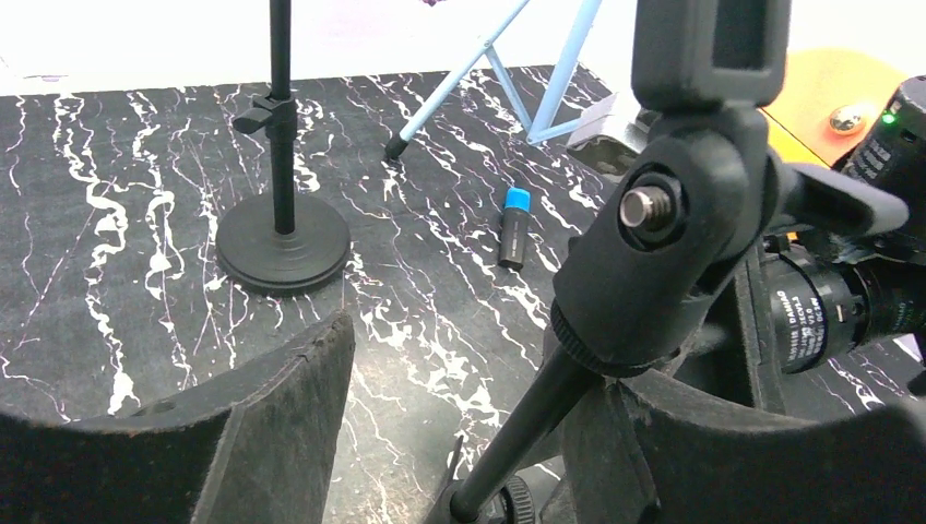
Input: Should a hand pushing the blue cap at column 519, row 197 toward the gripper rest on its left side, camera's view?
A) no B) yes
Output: A)
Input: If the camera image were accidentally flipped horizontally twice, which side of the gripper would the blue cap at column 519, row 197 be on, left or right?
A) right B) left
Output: A)
